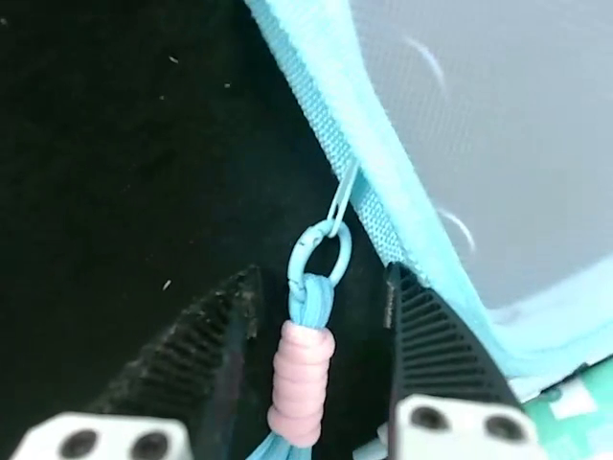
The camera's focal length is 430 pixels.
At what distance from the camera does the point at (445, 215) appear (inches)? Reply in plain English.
From the viewpoint of this photo, the point at (445, 215) is 5.6in away.
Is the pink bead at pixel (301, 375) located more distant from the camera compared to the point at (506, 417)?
yes
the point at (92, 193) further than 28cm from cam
no
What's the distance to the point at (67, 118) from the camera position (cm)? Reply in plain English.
Relative to the camera, the point at (67, 118) sits at a depth of 12.2cm.
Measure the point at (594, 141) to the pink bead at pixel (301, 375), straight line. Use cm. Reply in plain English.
The real-world distance between the point at (594, 141) and the pink bead at pixel (301, 375) is approximately 11.8cm.
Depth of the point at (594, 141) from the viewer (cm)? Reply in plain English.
From where the picture was taken, the point at (594, 141) is about 13.9cm away.
